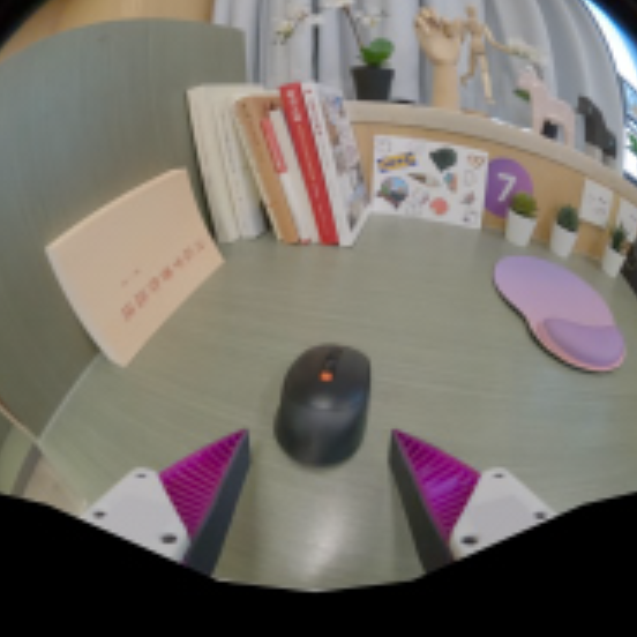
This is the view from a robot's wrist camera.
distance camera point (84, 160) 0.209 m
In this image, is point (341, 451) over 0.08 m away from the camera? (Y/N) Y
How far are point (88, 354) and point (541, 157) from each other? 0.758 m
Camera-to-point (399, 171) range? 0.483 m
